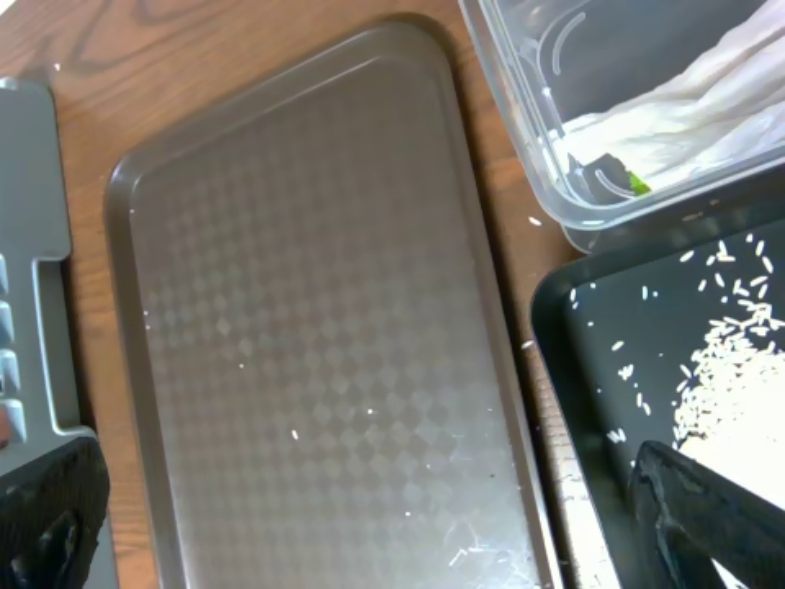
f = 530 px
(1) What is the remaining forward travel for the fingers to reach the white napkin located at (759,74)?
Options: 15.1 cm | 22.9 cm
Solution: 15.1 cm
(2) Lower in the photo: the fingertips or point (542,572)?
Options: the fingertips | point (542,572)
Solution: point (542,572)
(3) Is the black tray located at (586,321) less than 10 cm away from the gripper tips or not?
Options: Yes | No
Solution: No
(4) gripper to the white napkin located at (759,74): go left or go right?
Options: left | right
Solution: right
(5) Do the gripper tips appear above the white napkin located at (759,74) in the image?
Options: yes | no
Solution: no
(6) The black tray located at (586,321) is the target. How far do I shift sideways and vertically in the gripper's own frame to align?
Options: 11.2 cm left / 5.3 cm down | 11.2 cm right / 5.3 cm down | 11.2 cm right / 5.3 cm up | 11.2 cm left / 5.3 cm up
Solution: 11.2 cm right / 5.3 cm down
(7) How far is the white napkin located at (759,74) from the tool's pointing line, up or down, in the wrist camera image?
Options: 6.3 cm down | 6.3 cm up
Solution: 6.3 cm up
